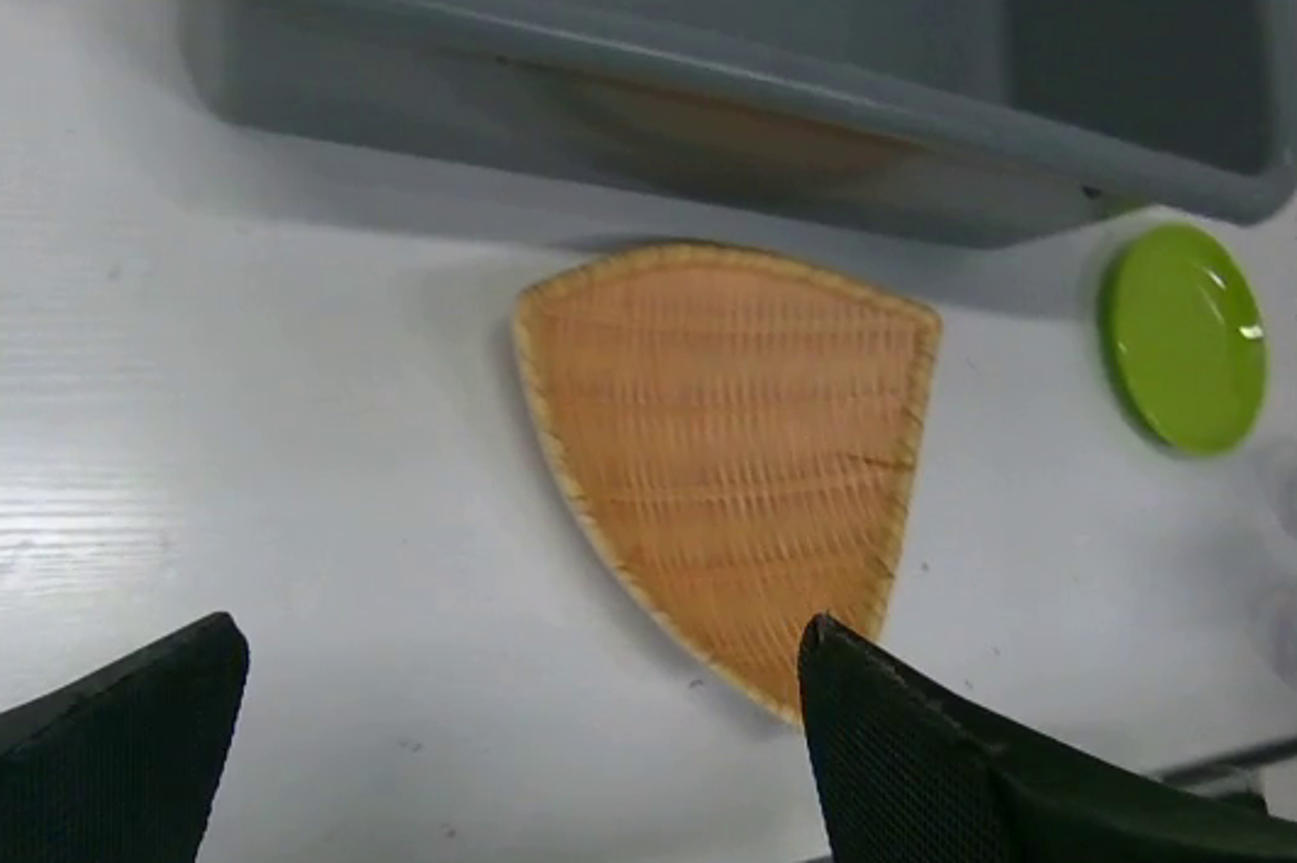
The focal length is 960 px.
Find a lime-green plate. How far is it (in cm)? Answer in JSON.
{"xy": [1178, 308], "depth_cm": 60.0}
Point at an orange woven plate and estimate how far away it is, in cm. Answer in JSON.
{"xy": [730, 398], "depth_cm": 44.5}
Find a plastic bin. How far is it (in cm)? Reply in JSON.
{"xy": [362, 23], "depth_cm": 25.3}
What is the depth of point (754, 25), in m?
0.479
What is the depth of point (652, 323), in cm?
42.1
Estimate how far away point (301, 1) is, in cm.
24.3
